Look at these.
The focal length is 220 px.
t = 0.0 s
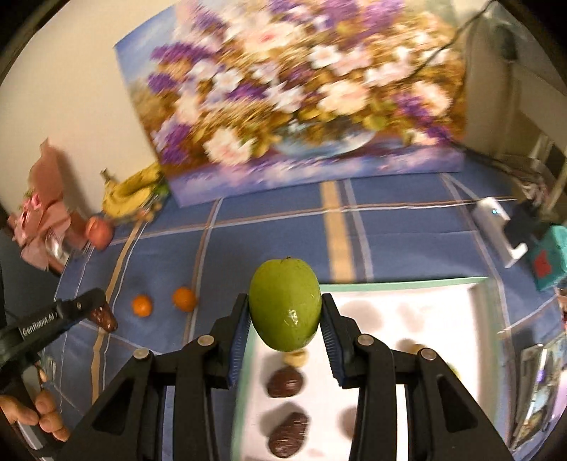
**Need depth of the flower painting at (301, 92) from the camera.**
~26.4 centimetres

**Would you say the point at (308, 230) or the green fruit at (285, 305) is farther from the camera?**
The point at (308, 230)

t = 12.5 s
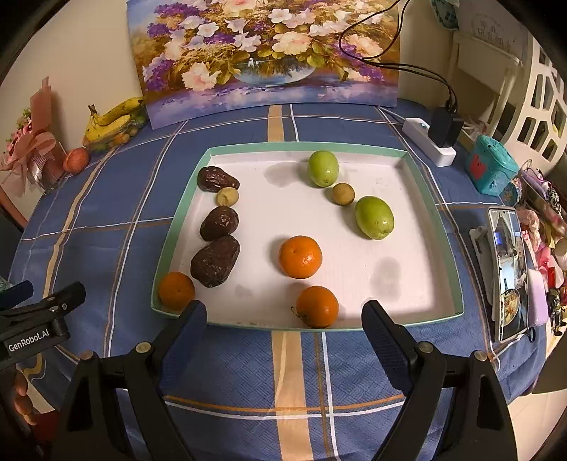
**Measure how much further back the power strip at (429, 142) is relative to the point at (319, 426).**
~15.0 centimetres

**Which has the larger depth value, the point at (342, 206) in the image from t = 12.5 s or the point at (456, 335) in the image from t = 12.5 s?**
The point at (342, 206) in the image from t = 12.5 s

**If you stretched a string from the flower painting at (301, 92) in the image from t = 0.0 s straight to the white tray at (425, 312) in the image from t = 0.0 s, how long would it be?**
~33.9 centimetres

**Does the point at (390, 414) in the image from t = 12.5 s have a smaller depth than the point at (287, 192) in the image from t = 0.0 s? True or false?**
True

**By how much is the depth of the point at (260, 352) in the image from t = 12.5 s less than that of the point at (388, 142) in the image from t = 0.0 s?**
13.0 centimetres

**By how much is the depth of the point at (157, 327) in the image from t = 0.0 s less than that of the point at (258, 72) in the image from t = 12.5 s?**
7.0 centimetres

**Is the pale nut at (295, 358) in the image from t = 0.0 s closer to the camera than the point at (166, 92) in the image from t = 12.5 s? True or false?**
True

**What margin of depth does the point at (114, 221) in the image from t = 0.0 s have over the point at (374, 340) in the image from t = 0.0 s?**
~34.0 centimetres

